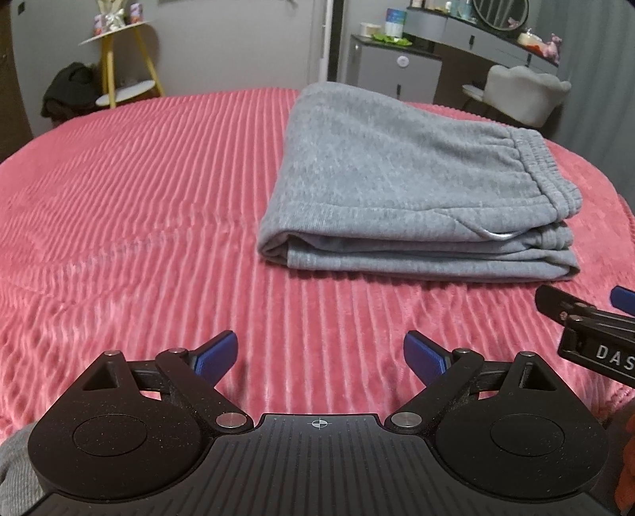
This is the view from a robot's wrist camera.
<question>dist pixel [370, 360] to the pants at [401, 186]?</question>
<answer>Approximately 0.145 m.</answer>
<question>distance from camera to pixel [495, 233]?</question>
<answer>Approximately 0.215 m.</answer>
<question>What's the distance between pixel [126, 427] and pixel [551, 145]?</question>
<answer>Approximately 0.862 m.</answer>
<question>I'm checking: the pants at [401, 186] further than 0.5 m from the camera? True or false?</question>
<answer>False.</answer>
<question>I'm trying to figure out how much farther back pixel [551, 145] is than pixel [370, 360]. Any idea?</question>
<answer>Approximately 0.338 m.</answer>
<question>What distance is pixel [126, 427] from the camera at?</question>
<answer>Approximately 0.053 m.</answer>
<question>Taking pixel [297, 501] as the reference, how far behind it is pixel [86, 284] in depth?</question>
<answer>Approximately 0.177 m.</answer>
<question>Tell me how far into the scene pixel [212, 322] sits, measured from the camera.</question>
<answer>Approximately 0.205 m.</answer>
